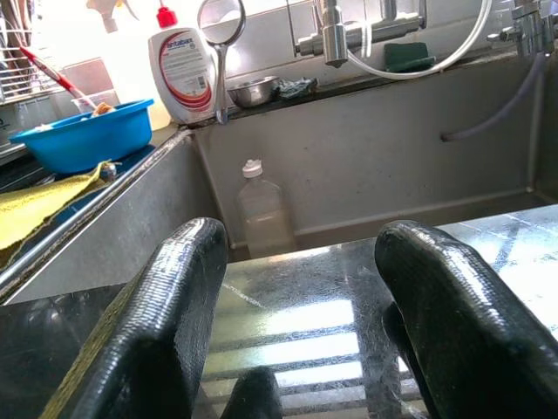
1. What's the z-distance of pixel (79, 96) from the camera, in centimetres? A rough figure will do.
Approx. 53 cm
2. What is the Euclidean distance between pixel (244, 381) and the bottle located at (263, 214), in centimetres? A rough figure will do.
Approx. 43 cm
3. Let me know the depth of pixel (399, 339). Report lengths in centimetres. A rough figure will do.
Approx. 9 cm
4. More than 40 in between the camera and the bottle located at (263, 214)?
No
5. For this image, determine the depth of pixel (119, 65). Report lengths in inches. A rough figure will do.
Approx. 21 in
